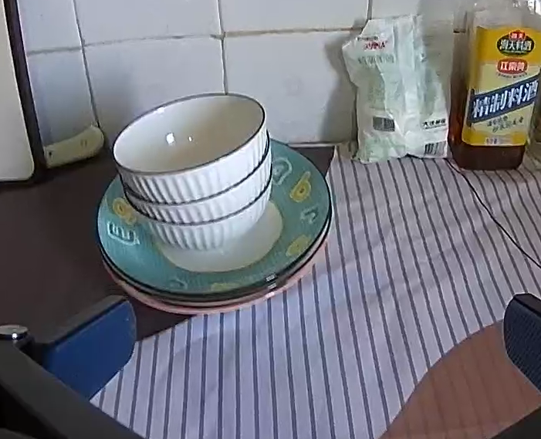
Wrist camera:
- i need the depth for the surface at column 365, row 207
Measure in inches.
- About 21.5 in.
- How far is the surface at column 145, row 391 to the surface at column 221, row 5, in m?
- Around 0.377 m.
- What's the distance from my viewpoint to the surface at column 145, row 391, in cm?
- About 39.6 cm.
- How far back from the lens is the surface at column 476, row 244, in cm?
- Close to 49.4 cm.
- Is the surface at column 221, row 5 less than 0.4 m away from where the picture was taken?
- no
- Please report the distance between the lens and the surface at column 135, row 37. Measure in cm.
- It's 57.8 cm away.
